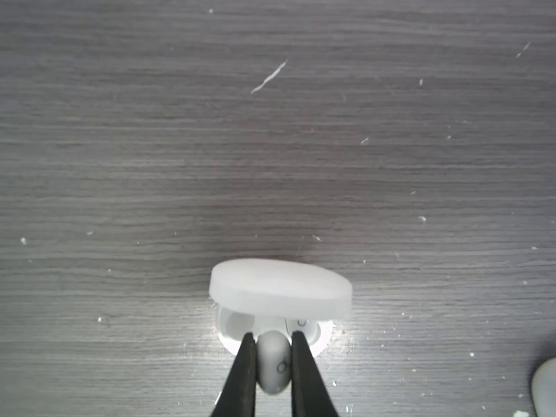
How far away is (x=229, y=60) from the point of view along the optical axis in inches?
4.96

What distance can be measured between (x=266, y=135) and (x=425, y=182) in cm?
9.4

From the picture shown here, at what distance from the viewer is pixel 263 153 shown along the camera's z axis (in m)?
0.130

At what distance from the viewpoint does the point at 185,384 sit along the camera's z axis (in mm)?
136

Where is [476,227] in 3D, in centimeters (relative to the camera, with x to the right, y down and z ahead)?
(11.5, 1.0, 13.7)

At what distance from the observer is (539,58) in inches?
5.22

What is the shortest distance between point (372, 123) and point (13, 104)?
0.640 feet

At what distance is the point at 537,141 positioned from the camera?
13.5 centimetres

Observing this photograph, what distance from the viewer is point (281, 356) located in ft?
0.250

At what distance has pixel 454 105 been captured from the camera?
0.434ft

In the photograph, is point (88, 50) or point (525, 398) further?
point (525, 398)

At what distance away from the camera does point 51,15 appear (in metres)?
0.121

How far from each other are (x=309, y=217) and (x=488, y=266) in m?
0.109

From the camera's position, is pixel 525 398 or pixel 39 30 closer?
pixel 39 30

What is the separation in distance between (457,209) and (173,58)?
176 millimetres

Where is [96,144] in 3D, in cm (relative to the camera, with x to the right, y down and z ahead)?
(-9.9, -3.3, 12.6)
